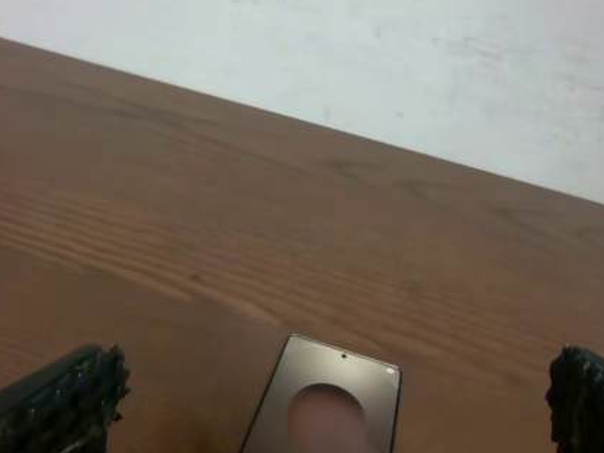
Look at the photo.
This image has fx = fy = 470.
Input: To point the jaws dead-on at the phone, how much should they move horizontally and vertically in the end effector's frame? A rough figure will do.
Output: 0 inches to the left, 6 inches down
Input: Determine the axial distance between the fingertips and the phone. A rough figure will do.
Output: Approximately 4 inches
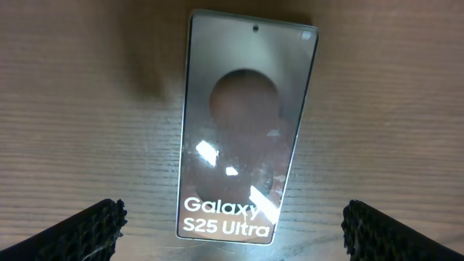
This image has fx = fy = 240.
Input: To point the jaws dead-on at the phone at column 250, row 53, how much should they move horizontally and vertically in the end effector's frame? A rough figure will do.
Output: 0 inches to the right, 2 inches up
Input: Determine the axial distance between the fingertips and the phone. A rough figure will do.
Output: Approximately 3 inches
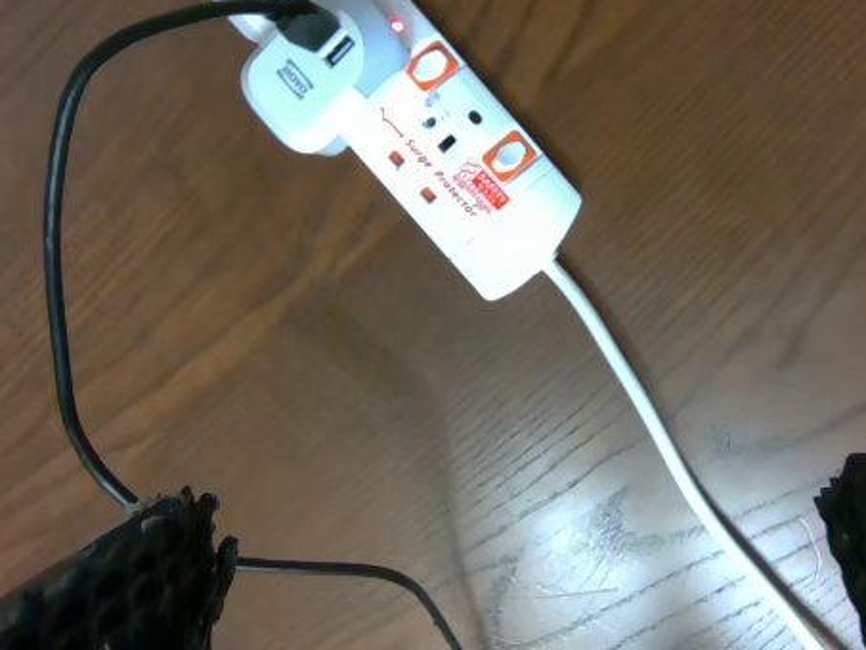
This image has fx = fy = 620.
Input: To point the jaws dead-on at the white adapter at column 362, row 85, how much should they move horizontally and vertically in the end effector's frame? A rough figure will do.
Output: 2 inches to the left, 2 inches up
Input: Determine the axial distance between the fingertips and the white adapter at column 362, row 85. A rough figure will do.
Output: Approximately 8 inches
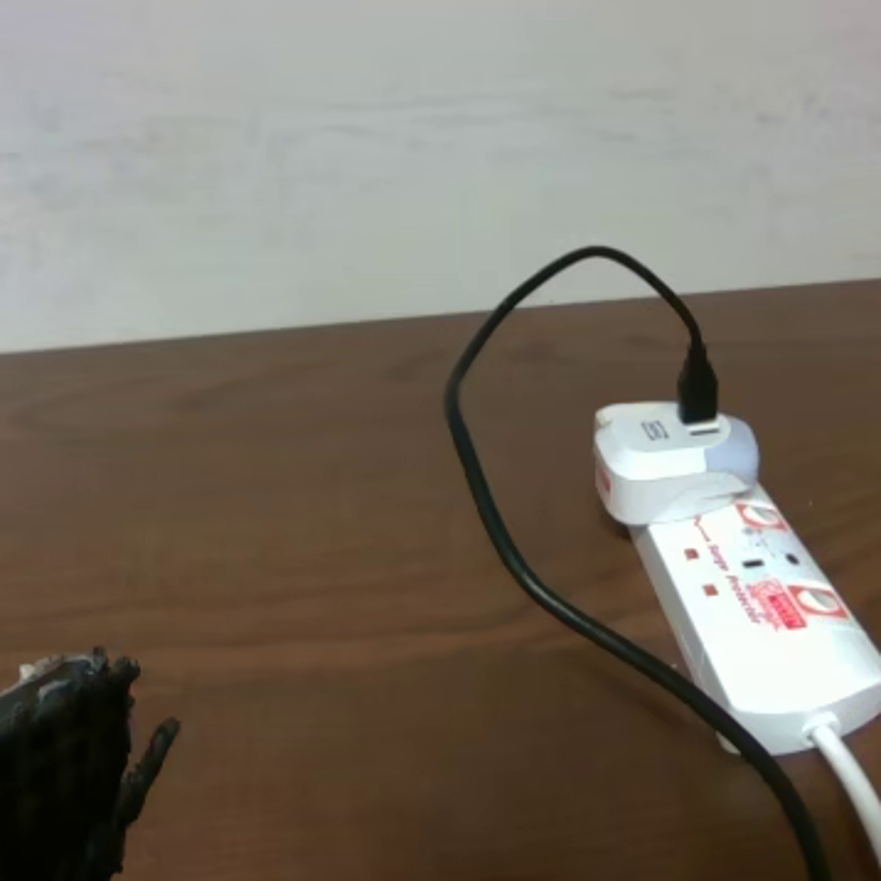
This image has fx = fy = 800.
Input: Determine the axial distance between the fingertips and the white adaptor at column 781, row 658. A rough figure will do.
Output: Approximately 6 inches
